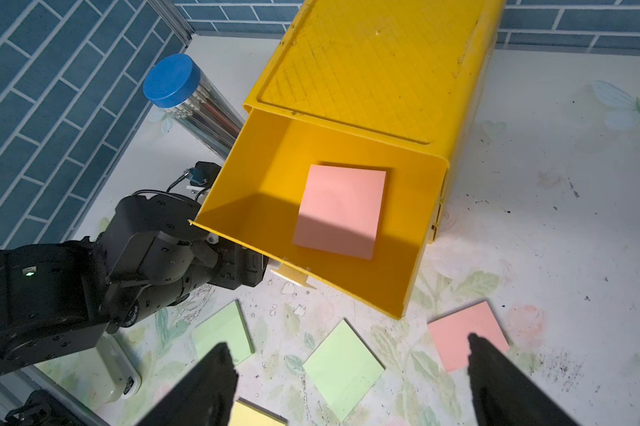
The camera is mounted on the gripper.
[request] Give me the width of the light green sticky note @ (x=343, y=370), please. Measure in cm. Number only.
[reply] 8
[request] how far the light green sticky note @ (x=343, y=370) from the blue lid @ (x=174, y=77)
Measure in cm. Number only.
[reply] 39
